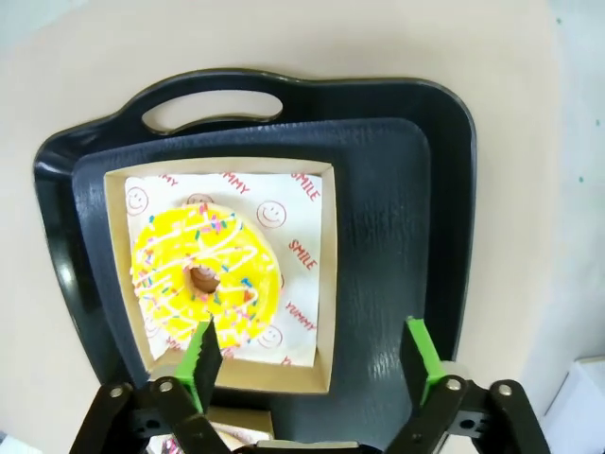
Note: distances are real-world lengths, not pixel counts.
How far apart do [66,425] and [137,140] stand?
0.42 m

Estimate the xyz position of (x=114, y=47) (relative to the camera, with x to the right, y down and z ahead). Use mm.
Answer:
(-129, -128, 184)

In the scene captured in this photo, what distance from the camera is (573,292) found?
3.619 ft

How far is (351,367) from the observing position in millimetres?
241

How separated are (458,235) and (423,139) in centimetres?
5.9

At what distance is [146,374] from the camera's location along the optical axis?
0.27 meters

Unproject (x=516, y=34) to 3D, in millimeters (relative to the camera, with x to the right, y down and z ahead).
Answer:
(133, -125, 158)

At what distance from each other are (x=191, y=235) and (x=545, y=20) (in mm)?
261

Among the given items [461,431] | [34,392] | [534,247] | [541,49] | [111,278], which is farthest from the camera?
[34,392]

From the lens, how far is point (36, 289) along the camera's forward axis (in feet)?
0.85

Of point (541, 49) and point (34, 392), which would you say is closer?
point (541, 49)

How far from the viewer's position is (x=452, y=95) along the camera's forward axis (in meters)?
0.15

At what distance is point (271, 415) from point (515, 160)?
0.27m

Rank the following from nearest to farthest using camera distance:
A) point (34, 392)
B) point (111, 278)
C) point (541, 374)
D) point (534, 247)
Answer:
point (534, 247), point (111, 278), point (34, 392), point (541, 374)

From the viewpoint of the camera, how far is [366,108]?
0.577 feet

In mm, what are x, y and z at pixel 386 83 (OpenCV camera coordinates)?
(41, -76, 157)

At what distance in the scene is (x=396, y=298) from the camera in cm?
22.0

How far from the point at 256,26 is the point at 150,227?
0.433 ft

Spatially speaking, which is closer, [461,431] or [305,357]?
[461,431]

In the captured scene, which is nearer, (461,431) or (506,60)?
(461,431)

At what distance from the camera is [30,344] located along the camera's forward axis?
0.29 metres

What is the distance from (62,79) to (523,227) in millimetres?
348

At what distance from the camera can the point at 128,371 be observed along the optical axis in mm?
269
